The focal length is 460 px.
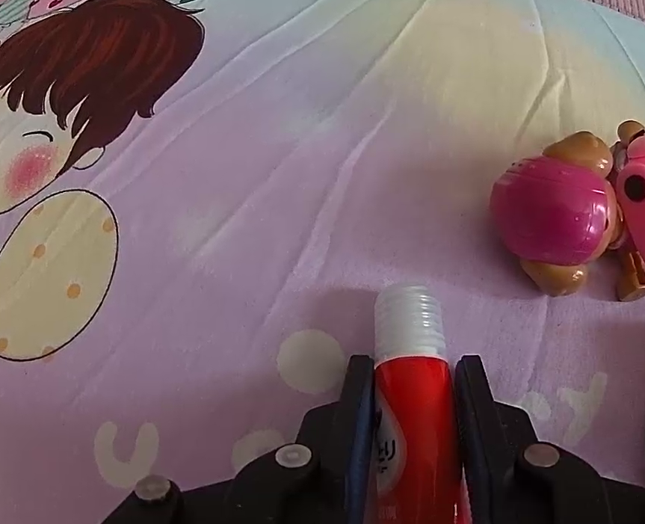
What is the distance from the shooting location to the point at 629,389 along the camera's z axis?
115 millimetres

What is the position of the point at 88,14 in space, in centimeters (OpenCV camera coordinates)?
(-13.8, -13.3, 20.6)

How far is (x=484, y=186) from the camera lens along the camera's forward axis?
0.148 metres

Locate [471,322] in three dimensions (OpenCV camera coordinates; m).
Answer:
(0.043, 0.018, 0.128)

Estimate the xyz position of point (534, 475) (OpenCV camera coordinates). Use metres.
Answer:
(0.036, 0.038, 0.068)

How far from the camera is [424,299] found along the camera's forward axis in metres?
0.120

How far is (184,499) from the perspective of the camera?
77 millimetres

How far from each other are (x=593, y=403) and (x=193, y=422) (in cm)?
11.5

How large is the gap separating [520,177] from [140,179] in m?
0.126

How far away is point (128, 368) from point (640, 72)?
0.263 m

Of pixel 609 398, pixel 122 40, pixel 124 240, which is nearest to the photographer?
pixel 609 398

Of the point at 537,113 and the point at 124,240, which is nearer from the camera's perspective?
the point at 124,240

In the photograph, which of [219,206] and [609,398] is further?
[219,206]

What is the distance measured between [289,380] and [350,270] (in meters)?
0.037

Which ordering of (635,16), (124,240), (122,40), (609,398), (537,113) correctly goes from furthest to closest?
(635,16), (122,40), (537,113), (124,240), (609,398)

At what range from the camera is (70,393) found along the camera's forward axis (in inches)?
4.80

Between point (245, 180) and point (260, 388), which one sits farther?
point (245, 180)

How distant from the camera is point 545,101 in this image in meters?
0.169

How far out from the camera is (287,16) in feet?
0.641

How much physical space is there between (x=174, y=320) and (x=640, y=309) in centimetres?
15.0

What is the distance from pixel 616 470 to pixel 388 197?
113 millimetres

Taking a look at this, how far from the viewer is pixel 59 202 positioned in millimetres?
152

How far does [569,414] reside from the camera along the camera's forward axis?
0.114 meters
